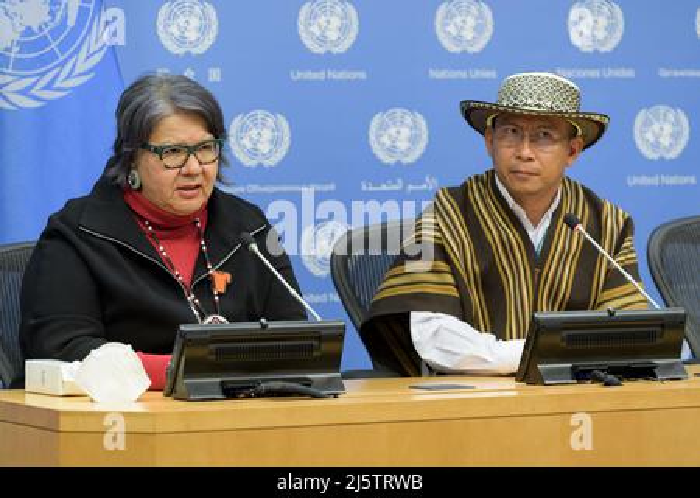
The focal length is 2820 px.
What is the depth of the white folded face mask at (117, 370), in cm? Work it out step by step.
Edge pixels: (74, 378), (149, 378)
Physical span across the line of sight ≈ 14.5 cm
Span in pixels = 149 - 74 = 75 px
Depth = focal length × physical span / span in pixels = 2820 × 14.5 / 75 = 545.2 cm
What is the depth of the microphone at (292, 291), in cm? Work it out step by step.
Edge pixels: (243, 234), (315, 320)
Physical span across the line of sight ≈ 24.7 cm
Span in pixels = √((315 - 243)² + (320 - 234)²) = 112 px
Depth = focal length × physical span / span in pixels = 2820 × 24.7 / 112 = 621.9 cm
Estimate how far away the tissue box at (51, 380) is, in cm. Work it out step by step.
Edge pixels: (24, 388), (81, 388)
Physical span across the line of sight ≈ 11.5 cm
Span in pixels = 81 - 24 = 57 px
Depth = focal length × physical span / span in pixels = 2820 × 11.5 / 57 = 568.9 cm
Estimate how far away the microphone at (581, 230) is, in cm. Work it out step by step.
Edge pixels: (566, 214), (659, 308)
Physical span across the line of sight ≈ 31.5 cm
Span in pixels = √((659 - 566)² + (308 - 214)²) = 132 px
Depth = focal length × physical span / span in pixels = 2820 × 31.5 / 132 = 673.0 cm
